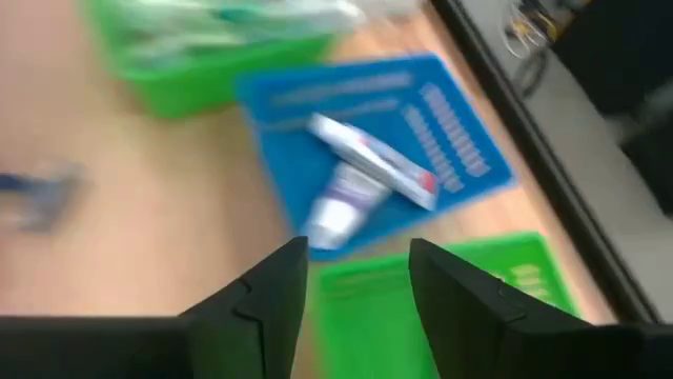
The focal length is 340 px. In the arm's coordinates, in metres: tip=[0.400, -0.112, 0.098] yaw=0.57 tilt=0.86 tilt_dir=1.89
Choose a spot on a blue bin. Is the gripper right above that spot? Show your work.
Blue bin: at (395, 96)
Going straight down, the gripper lands at: (322, 284)
Gap right in the image ≈ 0.063 m
Gap up in the image ≈ 0.154 m
Image right, in the arm's axes = (cos(yaw), sin(yaw)) = (cos(0.57), sin(0.57)) = (0.842, 0.540)
Image up, in the arm's axes = (-sin(yaw), cos(yaw)) = (-0.540, 0.842)
Move = gap right × image right + gap up × image up = 0.063 × (0.842, 0.540) + 0.154 × (-0.540, 0.842) = (-0.030, 0.164) m
Goal = tip + move = (0.400, -0.112) + (-0.030, 0.164) = (0.370, 0.052) m
Distance to move = √((-0.030)² + 0.164²) = 0.167 m
Lined up (within 0.02 m)? 0.167 ≥ 0.02, so no
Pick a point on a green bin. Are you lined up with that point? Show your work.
Green bin: at (370, 335)
Going straight down, the gripper lands at: (322, 284)
Gap right in the image ≈ 0.044 m
Gap up in the image ≈ -0.017 m
Image right, in the arm's axes = (cos(yaw), sin(yaw)) = (cos(0.57), sin(0.57)) = (0.842, 0.540)
Image up, in the arm's axes = (-sin(yaw), cos(yaw)) = (-0.540, 0.842)
Move = gap right × image right + gap up × image up = 0.044 × (0.842, 0.540) + (-0.017) × (-0.540, 0.842) = (0.046, 0.009) m
Goal = tip + move = (0.400, -0.112) + (0.046, 0.009) = (0.446, -0.103) m
Distance to move = √(0.046² + 0.009²) = 0.047 m
Lined up (within 0.02 m)? 0.047 ≥ 0.02, so no
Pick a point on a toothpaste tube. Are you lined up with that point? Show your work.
Toothpaste tube: at (359, 147)
Going straight down, the gripper lands at: (322, 284)
Gap right in the image ≈ 0.033 m
Gap up in the image ≈ 0.104 m
Image right, in the arm's axes = (cos(yaw), sin(yaw)) = (cos(0.57), sin(0.57)) = (0.842, 0.540)
Image up, in the arm's axes = (-sin(yaw), cos(yaw)) = (-0.540, 0.842)
Move = gap right × image right + gap up × image up = 0.033 × (0.842, 0.540) + 0.104 × (-0.540, 0.842) = (-0.028, 0.105) m
Goal = tip + move = (0.400, -0.112) + (-0.028, 0.105) = (0.372, -0.007) m
Distance to move = √((-0.028)² + 0.105²) = 0.109 m
Lined up (within 0.02 m)? 0.109 ≥ 0.02, so no
